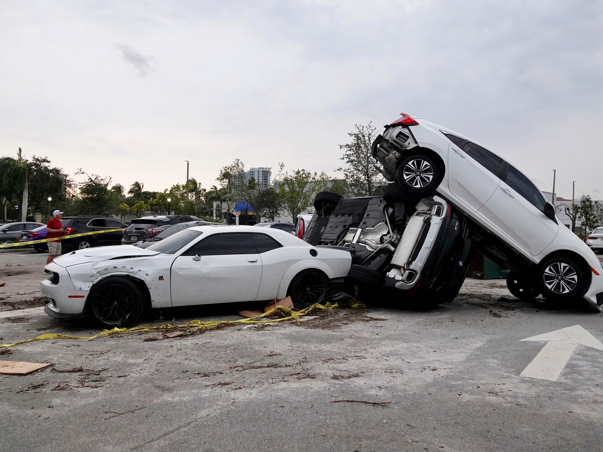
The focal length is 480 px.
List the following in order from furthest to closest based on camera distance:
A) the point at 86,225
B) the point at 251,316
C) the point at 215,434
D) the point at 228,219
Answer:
the point at 228,219 > the point at 86,225 > the point at 251,316 > the point at 215,434

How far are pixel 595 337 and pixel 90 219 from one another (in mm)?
18392

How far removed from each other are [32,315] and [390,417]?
580cm

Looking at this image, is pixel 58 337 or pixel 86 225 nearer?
pixel 58 337

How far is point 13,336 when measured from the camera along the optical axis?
578 cm

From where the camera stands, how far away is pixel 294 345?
5465mm

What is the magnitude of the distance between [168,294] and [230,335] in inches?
44.9

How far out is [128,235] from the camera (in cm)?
1861

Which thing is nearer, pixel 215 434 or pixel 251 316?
pixel 215 434

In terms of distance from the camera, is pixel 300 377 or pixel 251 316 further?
pixel 251 316

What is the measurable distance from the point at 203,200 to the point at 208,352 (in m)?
51.2

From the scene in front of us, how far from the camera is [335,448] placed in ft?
9.93

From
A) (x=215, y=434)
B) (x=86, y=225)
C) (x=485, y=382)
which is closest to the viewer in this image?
(x=215, y=434)

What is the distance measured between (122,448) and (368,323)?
4405 mm

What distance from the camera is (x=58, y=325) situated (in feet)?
20.9

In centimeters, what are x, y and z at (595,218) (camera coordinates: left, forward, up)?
(-2888, 4741, 78)

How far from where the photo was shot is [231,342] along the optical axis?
5574 millimetres

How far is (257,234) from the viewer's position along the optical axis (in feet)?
24.4

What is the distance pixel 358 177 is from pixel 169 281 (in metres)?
19.8

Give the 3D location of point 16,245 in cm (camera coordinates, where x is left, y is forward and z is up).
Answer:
(940, 1595, -66)

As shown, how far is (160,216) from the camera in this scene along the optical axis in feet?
70.6

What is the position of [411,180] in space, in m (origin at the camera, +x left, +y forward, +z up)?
(-1.80, 7.88, 0.74)

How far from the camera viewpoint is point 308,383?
166 inches
